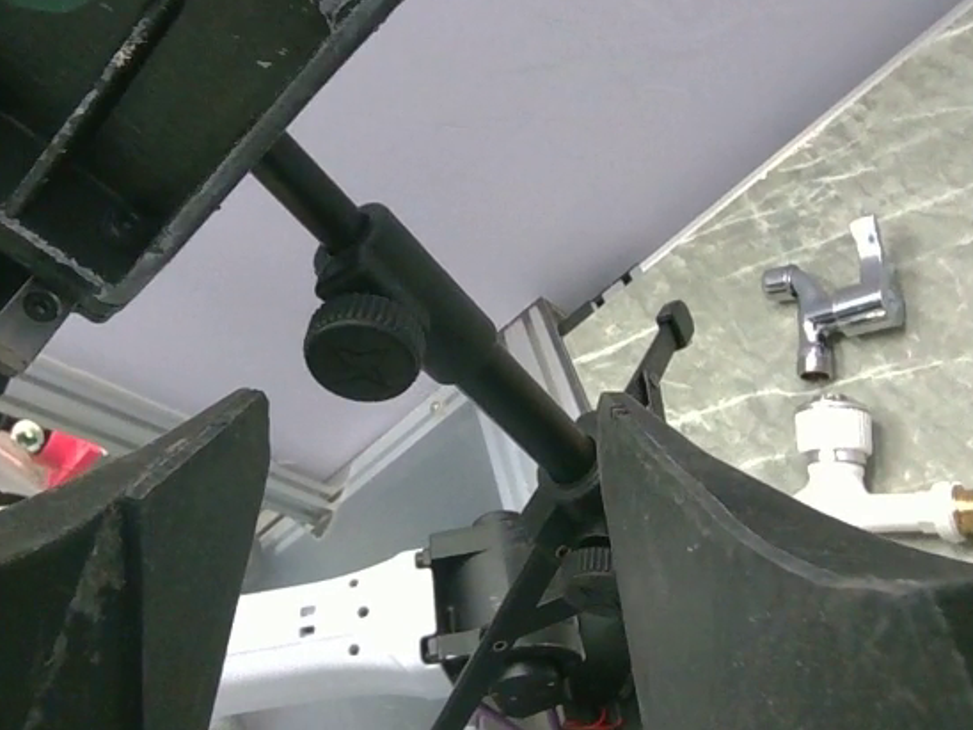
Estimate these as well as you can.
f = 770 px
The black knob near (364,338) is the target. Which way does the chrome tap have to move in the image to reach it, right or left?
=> left
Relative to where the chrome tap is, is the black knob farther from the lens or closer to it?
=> closer
